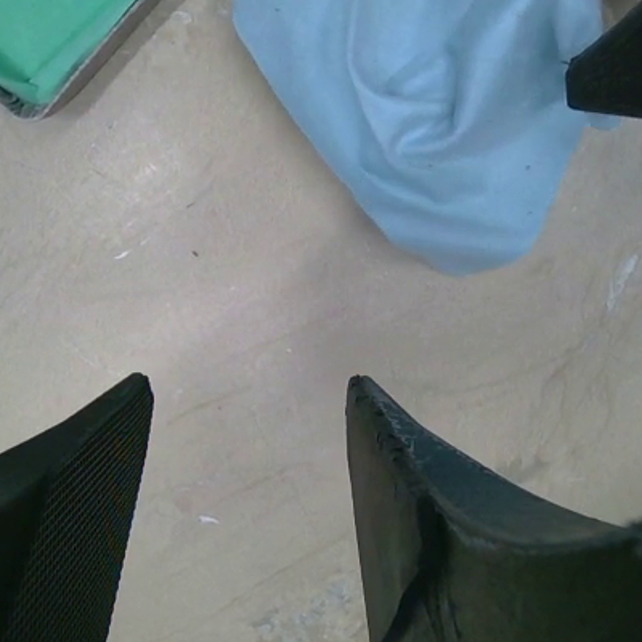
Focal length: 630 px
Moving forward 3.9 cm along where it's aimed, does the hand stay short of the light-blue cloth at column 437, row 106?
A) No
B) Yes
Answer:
B) Yes
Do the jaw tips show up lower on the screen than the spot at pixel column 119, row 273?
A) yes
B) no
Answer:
A) yes
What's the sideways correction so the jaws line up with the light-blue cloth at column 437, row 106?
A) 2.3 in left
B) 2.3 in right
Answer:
B) 2.3 in right
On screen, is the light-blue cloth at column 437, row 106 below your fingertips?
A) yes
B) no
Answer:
B) no
